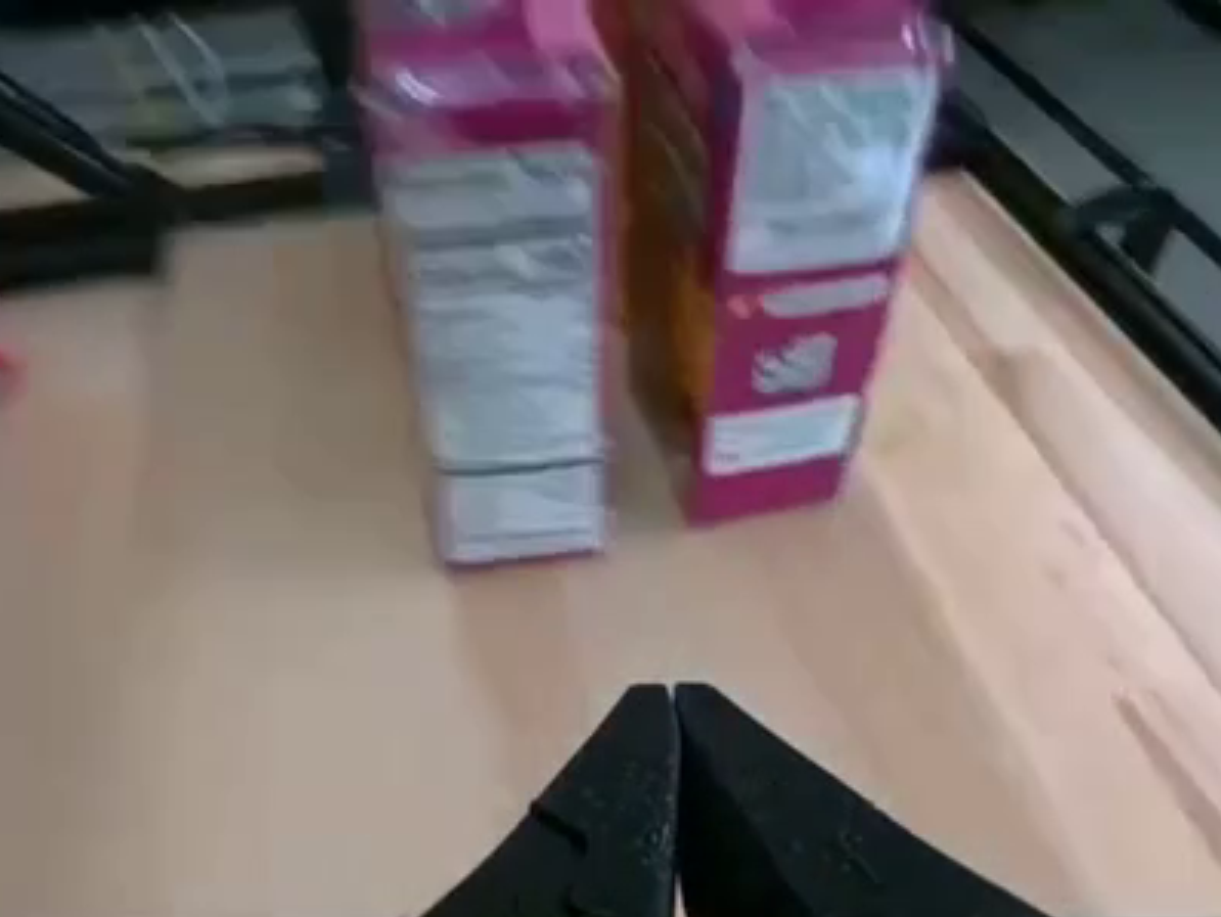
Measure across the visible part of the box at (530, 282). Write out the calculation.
Physical size ≈ 4.3 cm
Edges: (394, 282), (615, 282)
Apparent size = 615 - 394 = 221 px
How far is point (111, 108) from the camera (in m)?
0.739
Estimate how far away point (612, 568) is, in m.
0.252
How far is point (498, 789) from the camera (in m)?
0.211
